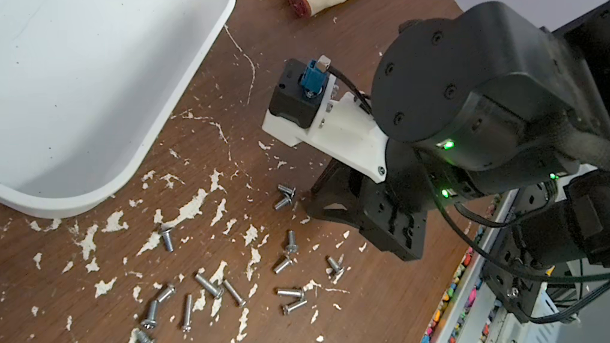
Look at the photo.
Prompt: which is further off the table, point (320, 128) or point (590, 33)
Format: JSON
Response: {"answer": "point (590, 33)"}

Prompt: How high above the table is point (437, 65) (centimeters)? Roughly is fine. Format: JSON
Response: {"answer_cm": 22}

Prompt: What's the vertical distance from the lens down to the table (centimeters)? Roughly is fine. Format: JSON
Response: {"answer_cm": 30}

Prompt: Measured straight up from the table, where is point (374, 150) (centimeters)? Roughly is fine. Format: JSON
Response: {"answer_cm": 12}

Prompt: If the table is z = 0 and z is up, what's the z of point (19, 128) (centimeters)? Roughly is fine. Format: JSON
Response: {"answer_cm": 0}

